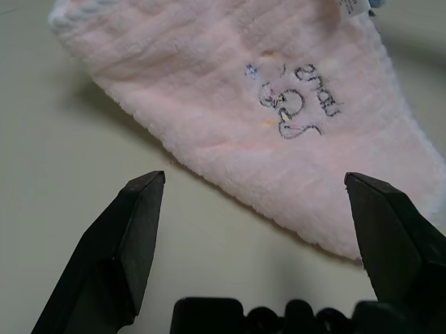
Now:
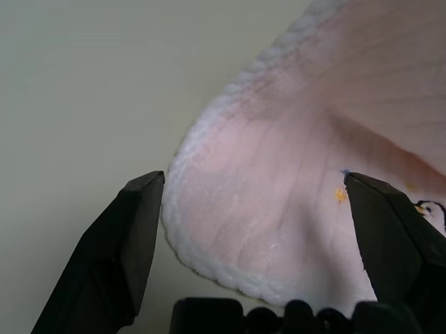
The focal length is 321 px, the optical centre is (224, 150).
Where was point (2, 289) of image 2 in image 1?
[41, 172]
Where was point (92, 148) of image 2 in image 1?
[65, 105]
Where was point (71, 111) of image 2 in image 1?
[42, 92]
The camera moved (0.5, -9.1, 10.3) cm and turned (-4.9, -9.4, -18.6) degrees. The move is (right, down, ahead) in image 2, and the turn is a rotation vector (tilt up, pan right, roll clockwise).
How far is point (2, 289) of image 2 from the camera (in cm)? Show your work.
In image 1: (41, 172)
Lens distortion: small
Without the rotation = (41, 172) rotated by (4.9, 9.4, 18.6) degrees = (110, 97)
Shift in y = 97 - 289 = -192 px
Pixels from centre = 97 - 150 = -53 px
Depth = (focal length * move down - pixels from centre * move ahead) / shift = (321 * (-9.1) - (-53) * 10.3) / (-192) = (-2921.1 - (-545.9)) / (-192) = -2375.2 / (-192) = 12.4 cm
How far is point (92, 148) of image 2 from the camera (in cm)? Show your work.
In image 1: (65, 105)
Lens distortion: small
Without the rotation = (65, 105) rotated by (4.9, 9.4, 18.6) degrees = (148, 42)
Shift in y = 42 - 148 = -106 px
Pixels from centre = 42 - 150 = -108 px
Depth = (focal length * move down - pixels from centre * move ahead) / shift = (321 * (-9.1) - (-108) * 10.3) / (-106) = (-2921.1 - (-1112.4)) / (-106) = -1808.7 / (-106) = 17.1 cm
